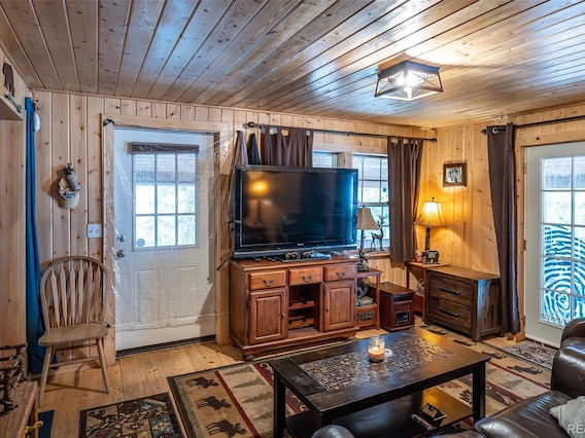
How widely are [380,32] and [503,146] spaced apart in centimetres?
263

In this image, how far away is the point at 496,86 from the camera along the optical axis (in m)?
3.11

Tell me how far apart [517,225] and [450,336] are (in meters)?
1.33

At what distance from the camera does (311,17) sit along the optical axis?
77.1 inches

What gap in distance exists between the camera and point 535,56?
2.42m

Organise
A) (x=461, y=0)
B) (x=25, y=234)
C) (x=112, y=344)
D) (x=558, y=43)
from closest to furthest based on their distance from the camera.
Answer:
(x=461, y=0) → (x=558, y=43) → (x=25, y=234) → (x=112, y=344)

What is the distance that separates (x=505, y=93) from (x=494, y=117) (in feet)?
3.38

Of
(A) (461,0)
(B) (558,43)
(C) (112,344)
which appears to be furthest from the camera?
(C) (112,344)

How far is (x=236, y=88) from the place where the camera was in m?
3.30

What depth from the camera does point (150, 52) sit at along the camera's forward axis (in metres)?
2.48

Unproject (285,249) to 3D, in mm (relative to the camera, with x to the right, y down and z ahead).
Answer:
(-64, 296, 3980)

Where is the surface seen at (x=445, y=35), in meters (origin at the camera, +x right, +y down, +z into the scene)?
(0.81, -0.98, 2.14)

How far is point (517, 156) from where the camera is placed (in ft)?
13.3

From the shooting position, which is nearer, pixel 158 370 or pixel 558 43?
pixel 558 43

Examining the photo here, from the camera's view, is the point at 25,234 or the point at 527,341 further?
the point at 527,341

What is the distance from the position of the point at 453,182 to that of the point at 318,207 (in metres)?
1.76

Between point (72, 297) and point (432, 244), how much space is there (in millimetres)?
3972

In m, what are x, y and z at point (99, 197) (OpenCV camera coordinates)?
(-1.65, -0.18, 3.55)

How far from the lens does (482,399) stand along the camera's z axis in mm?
2442

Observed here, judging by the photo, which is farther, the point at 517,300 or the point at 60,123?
the point at 517,300

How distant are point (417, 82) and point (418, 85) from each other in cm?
2

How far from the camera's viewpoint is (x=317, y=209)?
4146mm

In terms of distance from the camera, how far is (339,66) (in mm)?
2673
